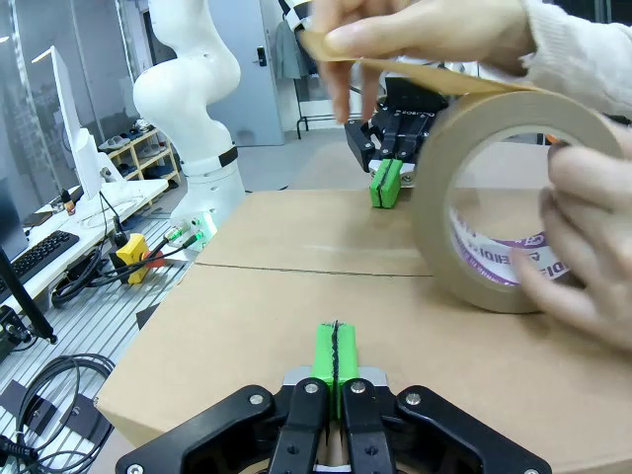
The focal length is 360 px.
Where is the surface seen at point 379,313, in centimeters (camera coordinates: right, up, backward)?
(3.3, -3.6, -18.7)

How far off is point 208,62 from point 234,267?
49.7cm

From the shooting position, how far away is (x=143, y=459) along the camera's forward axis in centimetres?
7.2

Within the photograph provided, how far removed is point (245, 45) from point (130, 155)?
1609mm

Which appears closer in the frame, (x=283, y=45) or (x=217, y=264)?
(x=217, y=264)

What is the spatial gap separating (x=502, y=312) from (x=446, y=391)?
61mm

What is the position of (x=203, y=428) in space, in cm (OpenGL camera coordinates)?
(-3.1, -5.0, -8.6)

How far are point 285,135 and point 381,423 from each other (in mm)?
4218

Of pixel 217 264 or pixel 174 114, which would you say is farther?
pixel 174 114

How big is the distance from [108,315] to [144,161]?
2720 mm

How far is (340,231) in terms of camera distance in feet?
0.860

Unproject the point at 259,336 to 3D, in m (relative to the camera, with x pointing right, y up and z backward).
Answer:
(-0.031, -0.048, -0.185)

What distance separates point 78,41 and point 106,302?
2970mm

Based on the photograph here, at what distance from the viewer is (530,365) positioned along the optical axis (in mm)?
141

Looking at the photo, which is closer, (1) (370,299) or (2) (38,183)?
(1) (370,299)

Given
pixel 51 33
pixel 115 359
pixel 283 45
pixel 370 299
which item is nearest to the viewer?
pixel 370 299

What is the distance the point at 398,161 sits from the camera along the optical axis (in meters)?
0.290

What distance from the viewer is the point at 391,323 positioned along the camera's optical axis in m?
0.179

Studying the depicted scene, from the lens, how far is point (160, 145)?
312.4 cm

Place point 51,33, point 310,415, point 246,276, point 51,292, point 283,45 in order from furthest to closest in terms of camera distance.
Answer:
point 283,45 > point 51,33 > point 51,292 > point 246,276 > point 310,415

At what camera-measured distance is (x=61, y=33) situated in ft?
6.658

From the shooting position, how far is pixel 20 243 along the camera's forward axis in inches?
30.06

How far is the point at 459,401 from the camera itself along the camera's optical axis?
13.4cm
